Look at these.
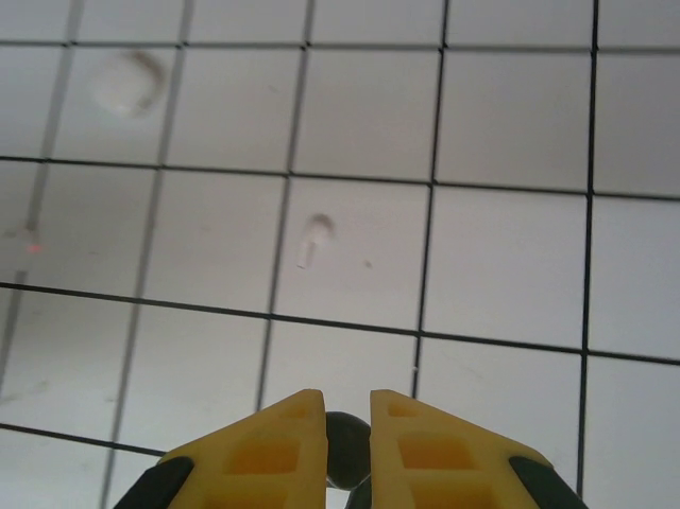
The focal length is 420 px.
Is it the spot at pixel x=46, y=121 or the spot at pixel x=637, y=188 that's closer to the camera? The spot at pixel x=637, y=188.
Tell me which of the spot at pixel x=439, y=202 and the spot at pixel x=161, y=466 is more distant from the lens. The spot at pixel x=439, y=202.
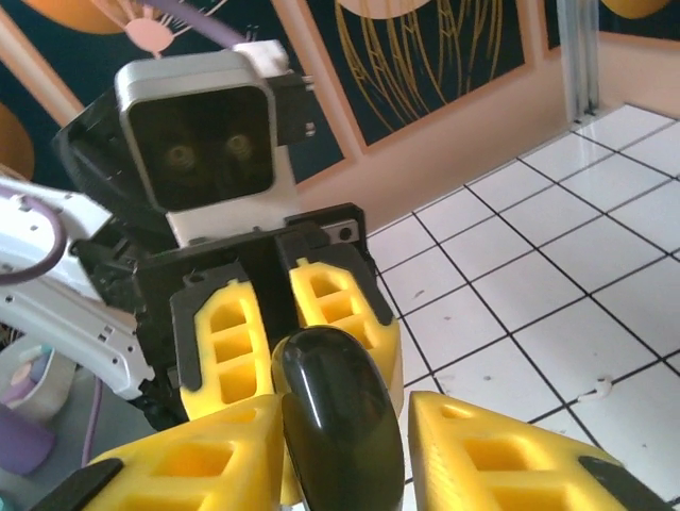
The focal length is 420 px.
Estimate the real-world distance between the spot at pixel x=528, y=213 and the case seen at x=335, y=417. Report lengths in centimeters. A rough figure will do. 61 centimetres.
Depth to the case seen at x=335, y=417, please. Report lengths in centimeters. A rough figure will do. 8 centimetres.
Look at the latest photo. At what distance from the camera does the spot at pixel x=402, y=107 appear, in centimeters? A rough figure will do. 71 centimetres.
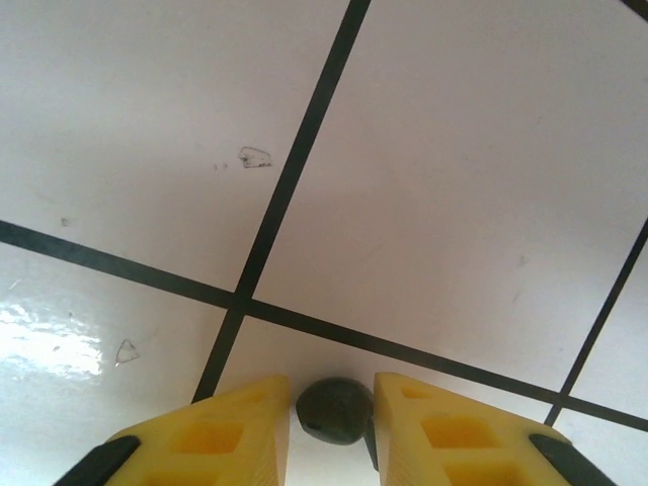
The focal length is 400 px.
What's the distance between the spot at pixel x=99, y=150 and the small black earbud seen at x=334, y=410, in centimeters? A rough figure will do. 7 centimetres.
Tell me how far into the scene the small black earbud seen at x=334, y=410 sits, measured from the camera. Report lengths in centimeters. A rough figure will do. 9 centimetres.
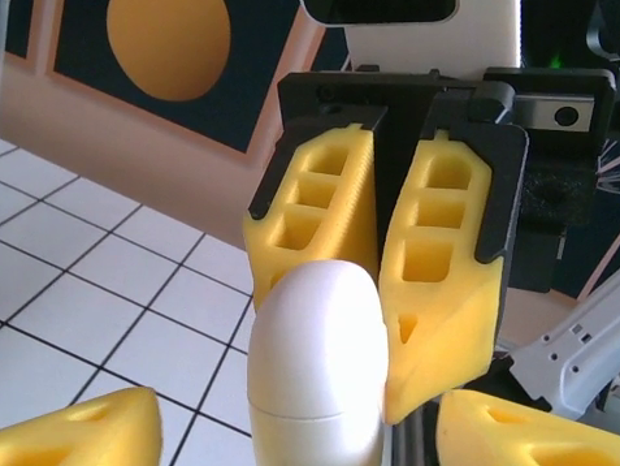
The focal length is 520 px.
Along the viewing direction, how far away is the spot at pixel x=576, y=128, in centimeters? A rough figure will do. 15 centimetres.
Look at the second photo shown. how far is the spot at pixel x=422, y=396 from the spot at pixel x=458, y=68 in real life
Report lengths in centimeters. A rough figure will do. 73 centimetres.
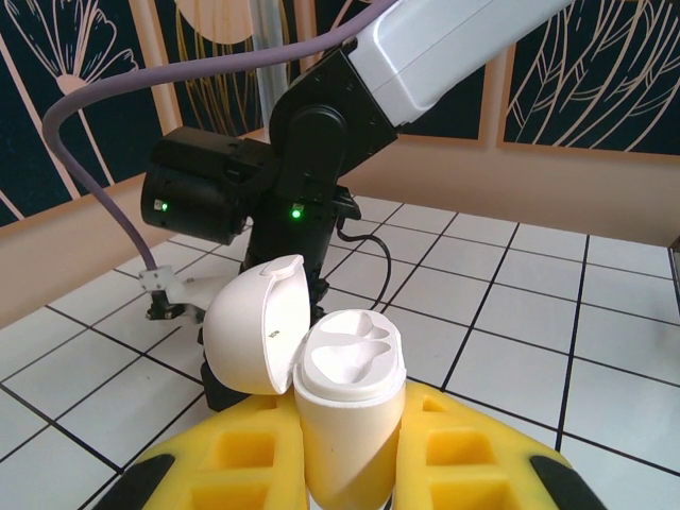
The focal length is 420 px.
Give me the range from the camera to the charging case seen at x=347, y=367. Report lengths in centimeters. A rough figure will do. 8 centimetres.
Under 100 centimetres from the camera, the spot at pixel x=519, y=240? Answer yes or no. Yes.
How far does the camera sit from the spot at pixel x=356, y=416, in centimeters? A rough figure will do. 7 centimetres.
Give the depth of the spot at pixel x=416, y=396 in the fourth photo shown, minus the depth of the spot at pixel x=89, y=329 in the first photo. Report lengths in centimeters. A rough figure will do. -20 centimetres.
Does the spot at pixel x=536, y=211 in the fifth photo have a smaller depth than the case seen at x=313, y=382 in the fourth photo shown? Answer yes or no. No.
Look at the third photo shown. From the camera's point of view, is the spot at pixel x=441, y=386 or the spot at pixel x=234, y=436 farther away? The spot at pixel x=441, y=386.
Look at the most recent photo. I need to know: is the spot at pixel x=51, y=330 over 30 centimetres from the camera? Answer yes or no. Yes.
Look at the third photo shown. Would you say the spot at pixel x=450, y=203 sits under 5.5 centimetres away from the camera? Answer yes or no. No.
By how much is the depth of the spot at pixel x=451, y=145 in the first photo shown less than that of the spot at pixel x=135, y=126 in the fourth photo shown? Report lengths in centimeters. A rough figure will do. 47 centimetres.
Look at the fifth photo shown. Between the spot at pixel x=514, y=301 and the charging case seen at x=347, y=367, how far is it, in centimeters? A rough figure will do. 47 centimetres.
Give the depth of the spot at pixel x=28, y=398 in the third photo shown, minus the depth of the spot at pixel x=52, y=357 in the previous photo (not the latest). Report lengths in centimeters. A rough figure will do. -38 centimetres.
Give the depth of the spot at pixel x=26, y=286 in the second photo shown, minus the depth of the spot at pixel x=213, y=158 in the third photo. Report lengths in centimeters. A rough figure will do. 31 centimetres.
